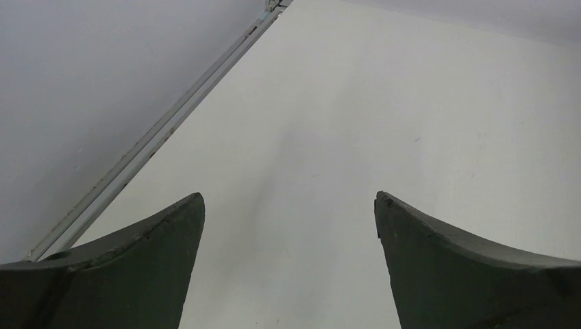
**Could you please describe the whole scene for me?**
The view looks down on a pale, mostly bare flat surface with a few tiny specks on it. A grey rail runs diagonally along its left edge, with a plain grey area beyond it. Two black gripper fingers reach in from the bottom corners.

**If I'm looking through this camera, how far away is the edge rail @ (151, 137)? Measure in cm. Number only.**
34.2

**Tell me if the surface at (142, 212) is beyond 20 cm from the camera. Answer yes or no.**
Yes.

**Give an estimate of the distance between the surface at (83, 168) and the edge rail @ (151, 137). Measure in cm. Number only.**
7.5

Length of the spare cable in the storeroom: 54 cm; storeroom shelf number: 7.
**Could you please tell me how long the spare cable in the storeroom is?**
The spare cable in the storeroom is 54 cm long.

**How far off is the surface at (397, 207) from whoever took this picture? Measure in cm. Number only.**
12.0

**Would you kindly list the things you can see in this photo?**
I can see two black gripper fingers, a pale flat surface and a grey rail along its edge.

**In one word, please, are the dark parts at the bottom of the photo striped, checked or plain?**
Plain

